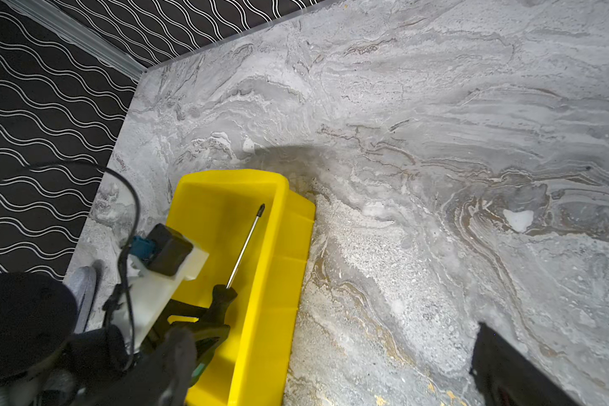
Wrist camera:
what's the side-to-side gap from the fingers to the glossy yellow bin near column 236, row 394
I need it in cm. Digits only. Positive means right.
-8.0
Suppose you drive the end effector forward by 5 centimeters. Would you still come up short of the glossy yellow bin?
Yes
Going by the picture from the wrist, should the gripper shift up or shift down to point at the glossy yellow bin?
down
